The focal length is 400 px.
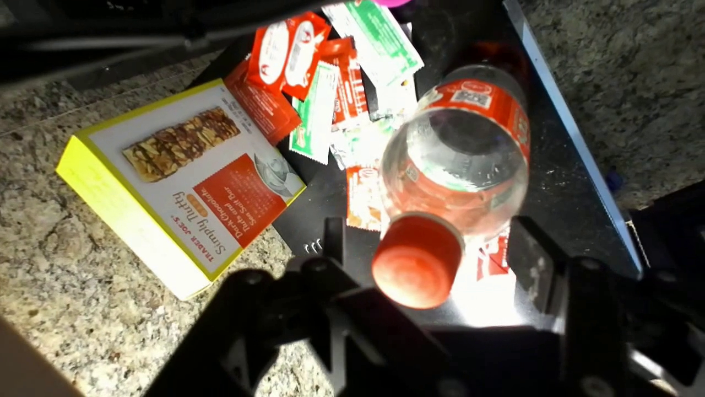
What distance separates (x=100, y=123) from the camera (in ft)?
0.929

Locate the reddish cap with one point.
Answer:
[418, 262]

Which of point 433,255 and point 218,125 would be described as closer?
point 433,255

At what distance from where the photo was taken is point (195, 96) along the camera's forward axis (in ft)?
1.181

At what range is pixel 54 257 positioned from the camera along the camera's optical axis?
1.203 feet

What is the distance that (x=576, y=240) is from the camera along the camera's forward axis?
344 mm

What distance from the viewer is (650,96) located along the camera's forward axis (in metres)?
0.524

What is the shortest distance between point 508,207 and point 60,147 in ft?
1.403

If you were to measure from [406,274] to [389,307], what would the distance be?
0.140ft

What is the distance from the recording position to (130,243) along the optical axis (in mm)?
304

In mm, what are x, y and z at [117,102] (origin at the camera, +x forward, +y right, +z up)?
(464, -273, 112)

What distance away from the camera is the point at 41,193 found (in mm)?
375

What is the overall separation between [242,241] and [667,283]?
0.921ft

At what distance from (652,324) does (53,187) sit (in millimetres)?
461

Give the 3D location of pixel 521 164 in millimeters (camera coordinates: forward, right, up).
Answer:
(178, 73, 15)

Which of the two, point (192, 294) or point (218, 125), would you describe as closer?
point (192, 294)

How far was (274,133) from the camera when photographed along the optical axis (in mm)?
400

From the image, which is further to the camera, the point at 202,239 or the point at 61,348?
the point at 61,348
